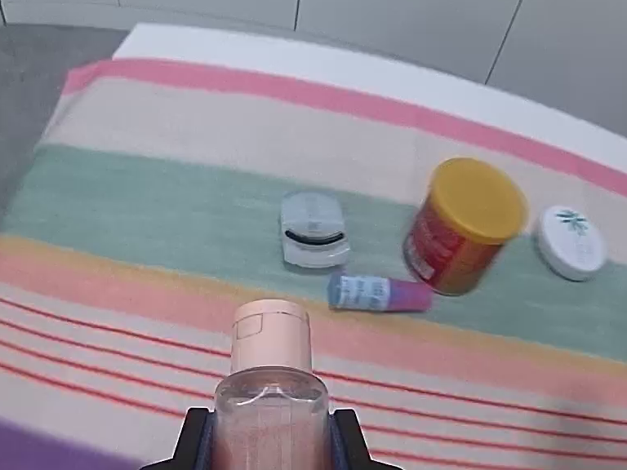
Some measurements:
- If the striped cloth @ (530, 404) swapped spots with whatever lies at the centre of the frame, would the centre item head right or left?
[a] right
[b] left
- a
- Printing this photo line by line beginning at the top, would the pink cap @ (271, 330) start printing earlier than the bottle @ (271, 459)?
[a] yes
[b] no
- a
